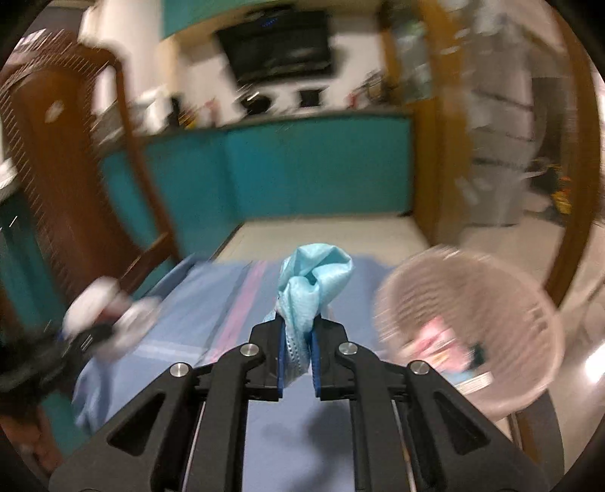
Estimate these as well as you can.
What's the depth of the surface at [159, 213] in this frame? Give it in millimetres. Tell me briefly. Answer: Relative to the camera, the surface at [159, 213] sits at a depth of 414 millimetres.
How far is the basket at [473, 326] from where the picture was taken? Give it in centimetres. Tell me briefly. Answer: The basket at [473, 326] has a depth from the camera of 32.6 centimetres.
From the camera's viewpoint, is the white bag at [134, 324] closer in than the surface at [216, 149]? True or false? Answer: true
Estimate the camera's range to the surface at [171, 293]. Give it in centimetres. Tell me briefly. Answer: The surface at [171, 293] sits 41.0 centimetres from the camera.
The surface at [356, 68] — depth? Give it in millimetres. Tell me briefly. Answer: From where the picture was taken, the surface at [356, 68] is about 1484 millimetres away.
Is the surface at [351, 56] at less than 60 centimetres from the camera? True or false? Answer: false
